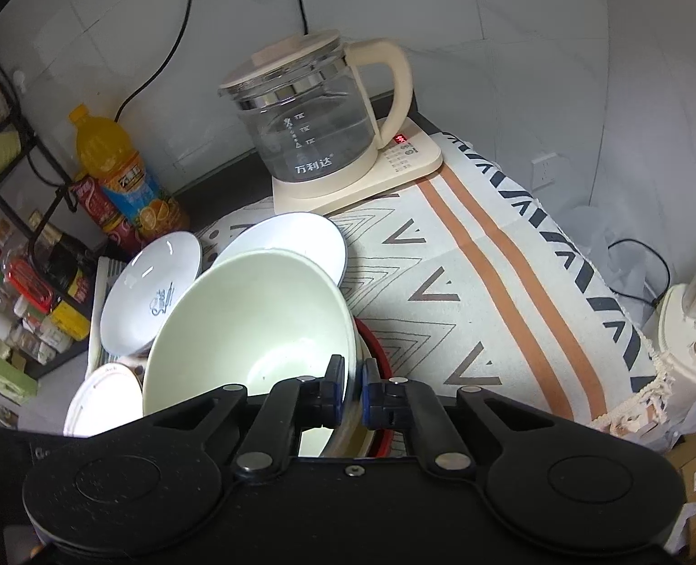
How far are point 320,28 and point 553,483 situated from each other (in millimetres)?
531

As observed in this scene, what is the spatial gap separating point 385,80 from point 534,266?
38.3 centimetres

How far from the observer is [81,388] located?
1.086 feet

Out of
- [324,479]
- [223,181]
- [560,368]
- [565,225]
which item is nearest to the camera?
[324,479]

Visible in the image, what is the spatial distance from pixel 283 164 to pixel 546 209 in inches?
29.58

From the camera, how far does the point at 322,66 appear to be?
0.286 meters

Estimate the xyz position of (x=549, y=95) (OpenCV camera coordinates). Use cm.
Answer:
(42.7, -39.9, 54.3)

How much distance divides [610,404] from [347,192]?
34.0cm

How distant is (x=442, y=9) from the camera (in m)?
0.389

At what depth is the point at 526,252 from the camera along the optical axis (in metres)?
0.280

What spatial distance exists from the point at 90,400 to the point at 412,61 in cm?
68.7

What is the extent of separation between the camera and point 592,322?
0.225 metres

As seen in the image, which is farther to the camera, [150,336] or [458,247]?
[150,336]

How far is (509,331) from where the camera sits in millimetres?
249

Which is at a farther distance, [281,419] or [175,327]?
[175,327]

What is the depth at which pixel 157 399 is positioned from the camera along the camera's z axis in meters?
0.169

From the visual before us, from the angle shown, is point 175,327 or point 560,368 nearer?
point 175,327

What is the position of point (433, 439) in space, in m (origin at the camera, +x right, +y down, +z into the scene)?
(0.018, 0.033, 0.064)

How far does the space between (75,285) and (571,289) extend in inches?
24.08

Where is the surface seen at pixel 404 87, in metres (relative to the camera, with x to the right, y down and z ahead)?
(0.063, -0.224, 0.339)

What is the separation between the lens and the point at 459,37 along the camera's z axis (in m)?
0.431

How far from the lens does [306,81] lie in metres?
0.287

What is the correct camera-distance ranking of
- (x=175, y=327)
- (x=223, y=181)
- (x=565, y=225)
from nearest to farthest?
(x=175, y=327), (x=223, y=181), (x=565, y=225)
